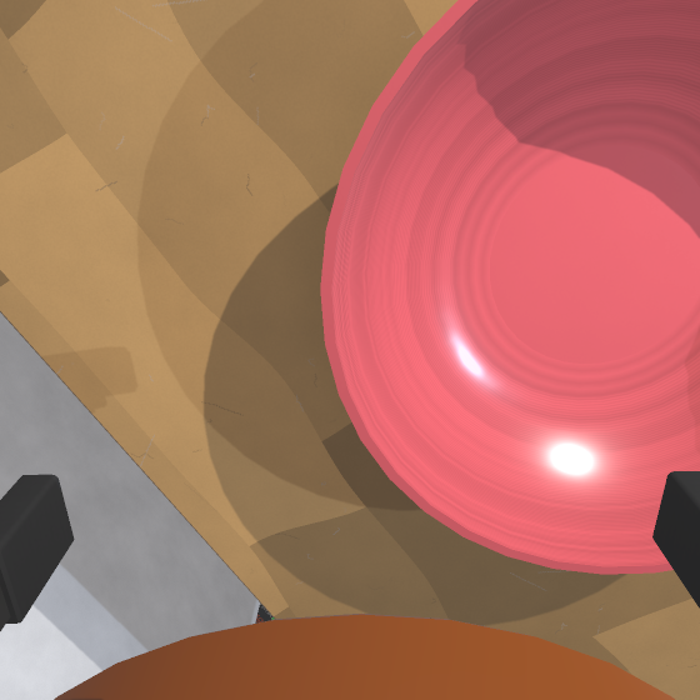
The distance from the camera to the spot at 151,6 is 17.7 centimeters.
Along the camera's viewing axis, the bowl at 529,275 is 19.8 centimeters out.
The z-distance from the camera to the spot at 96,88 is 18.5 centimeters.
From the viewpoint of this photo, the spot at 509,79 is 16.4 centimeters away.
Of the spot at 38,621 and the spot at 540,180, the camera is closer to the spot at 540,180.
The distance between the lens and the spot at 275,103 is 18.5 centimeters.
